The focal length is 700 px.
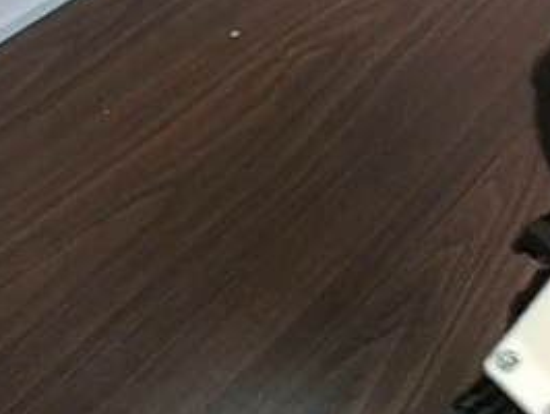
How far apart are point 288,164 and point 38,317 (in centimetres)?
20.7

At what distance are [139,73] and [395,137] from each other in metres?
0.217

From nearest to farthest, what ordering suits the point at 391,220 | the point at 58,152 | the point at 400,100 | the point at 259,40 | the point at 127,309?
the point at 127,309 → the point at 391,220 → the point at 58,152 → the point at 400,100 → the point at 259,40

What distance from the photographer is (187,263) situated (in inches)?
17.66

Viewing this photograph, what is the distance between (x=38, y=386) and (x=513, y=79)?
45.0cm

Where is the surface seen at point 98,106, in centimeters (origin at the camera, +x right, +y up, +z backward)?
(-14.0, 7.9, -53.7)

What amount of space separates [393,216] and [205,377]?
17.3 centimetres

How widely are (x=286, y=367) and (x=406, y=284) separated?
98mm

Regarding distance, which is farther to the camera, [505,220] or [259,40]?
[259,40]

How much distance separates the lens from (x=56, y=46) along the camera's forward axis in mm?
586

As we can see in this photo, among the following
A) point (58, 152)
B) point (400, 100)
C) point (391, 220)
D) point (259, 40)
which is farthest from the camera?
point (259, 40)

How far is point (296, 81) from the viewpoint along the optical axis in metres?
0.563

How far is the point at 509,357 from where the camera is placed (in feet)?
0.732

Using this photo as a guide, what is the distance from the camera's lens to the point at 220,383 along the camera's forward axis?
396mm

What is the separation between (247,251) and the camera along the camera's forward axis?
45.6cm

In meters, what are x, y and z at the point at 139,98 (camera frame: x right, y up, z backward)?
(-0.108, 0.086, -0.545)

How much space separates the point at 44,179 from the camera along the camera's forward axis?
0.490 meters

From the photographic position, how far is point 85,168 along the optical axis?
0.496 m

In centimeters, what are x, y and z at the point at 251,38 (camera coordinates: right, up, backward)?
(-2.1, 14.7, -59.8)

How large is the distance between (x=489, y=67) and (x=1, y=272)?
1.414 ft

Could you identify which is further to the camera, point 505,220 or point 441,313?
point 505,220

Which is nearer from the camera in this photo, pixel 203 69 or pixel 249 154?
pixel 249 154

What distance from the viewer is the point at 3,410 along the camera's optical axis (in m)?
0.377
